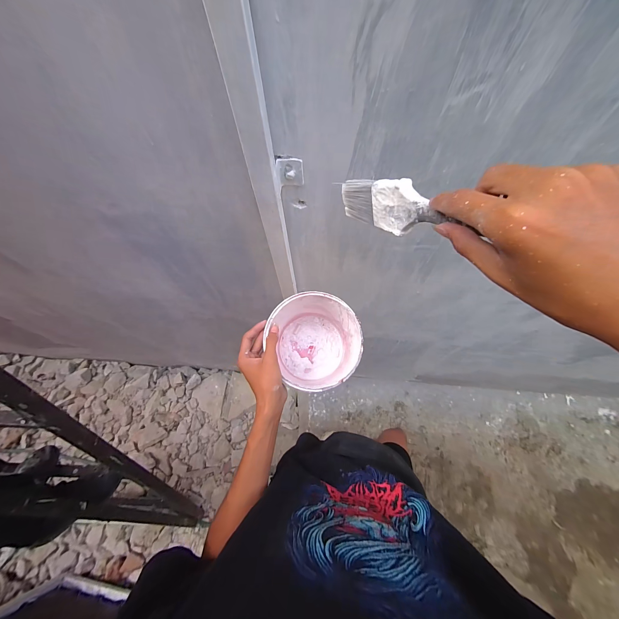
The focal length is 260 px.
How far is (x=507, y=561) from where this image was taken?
3.898 ft

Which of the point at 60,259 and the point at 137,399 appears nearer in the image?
the point at 60,259

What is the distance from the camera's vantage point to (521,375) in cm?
144.9

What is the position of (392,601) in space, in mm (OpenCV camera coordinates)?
(66, 232, 207)

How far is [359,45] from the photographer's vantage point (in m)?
0.242

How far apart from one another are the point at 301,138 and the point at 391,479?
532 millimetres

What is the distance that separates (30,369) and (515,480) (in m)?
2.810

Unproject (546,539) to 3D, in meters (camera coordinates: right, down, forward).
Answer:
(1.126, 1.093, 1.237)

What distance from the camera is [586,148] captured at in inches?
12.02

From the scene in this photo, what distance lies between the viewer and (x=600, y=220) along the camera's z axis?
0.126 metres

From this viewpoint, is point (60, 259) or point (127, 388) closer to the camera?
point (60, 259)

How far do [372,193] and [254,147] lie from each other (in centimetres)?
14.3

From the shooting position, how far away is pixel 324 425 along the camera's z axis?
1.384 m

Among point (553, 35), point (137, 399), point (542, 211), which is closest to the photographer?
point (542, 211)

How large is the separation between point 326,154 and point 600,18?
0.252 meters

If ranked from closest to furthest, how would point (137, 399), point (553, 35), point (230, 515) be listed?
1. point (553, 35)
2. point (230, 515)
3. point (137, 399)

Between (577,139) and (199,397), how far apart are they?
171.1cm

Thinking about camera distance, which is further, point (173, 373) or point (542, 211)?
point (173, 373)

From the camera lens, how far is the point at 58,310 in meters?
0.954

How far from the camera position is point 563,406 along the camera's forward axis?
57.84 inches

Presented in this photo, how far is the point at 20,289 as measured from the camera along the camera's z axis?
2.602 ft

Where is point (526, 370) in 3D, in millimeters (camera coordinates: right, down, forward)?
(1193, 336, 1436)

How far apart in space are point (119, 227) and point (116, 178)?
0.426ft
